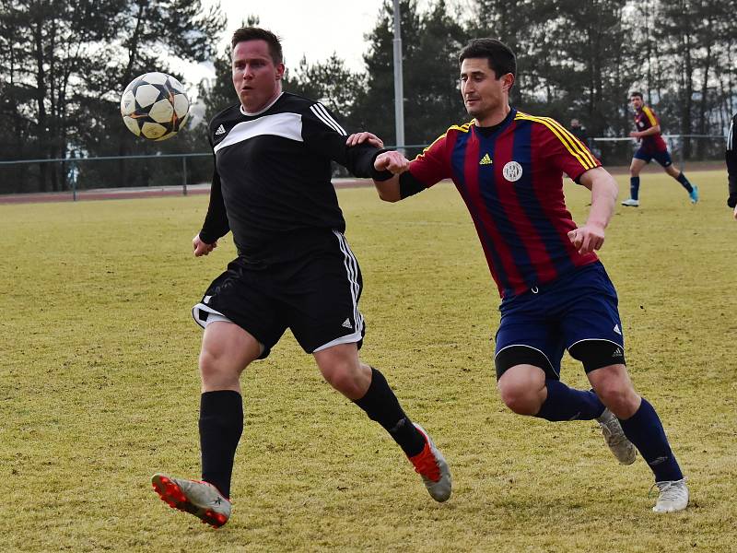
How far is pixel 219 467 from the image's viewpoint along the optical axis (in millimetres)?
8008

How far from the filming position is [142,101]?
720 inches

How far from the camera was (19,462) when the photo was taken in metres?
9.66

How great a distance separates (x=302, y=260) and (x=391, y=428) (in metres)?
0.81

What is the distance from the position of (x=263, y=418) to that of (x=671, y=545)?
426 cm

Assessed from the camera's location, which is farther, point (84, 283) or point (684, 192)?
point (684, 192)

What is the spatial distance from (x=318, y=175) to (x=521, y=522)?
1.80 metres

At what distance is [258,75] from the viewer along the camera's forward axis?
8.75 metres

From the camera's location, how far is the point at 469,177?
28.5 feet

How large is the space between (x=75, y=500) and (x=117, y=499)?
0.17m

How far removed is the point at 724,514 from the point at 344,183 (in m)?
65.4

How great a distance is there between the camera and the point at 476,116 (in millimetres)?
8781

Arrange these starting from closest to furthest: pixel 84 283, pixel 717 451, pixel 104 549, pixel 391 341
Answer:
1. pixel 104 549
2. pixel 717 451
3. pixel 391 341
4. pixel 84 283

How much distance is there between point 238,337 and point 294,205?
611 millimetres

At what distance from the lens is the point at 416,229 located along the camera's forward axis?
31.4m

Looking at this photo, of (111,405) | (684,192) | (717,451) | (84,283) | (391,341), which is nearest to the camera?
(717,451)

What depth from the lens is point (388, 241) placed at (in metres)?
28.3

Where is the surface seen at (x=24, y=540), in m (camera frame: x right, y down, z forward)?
(-1.24, 0.95, 7.63)

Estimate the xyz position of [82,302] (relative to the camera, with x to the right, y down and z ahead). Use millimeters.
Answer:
(-2628, 241, 19391)

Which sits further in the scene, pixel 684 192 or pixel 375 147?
pixel 684 192

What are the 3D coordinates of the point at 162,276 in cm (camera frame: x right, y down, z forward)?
(-218, 0, 2236)

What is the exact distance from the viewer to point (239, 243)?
8.87 metres

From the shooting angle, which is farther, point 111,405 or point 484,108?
point 111,405
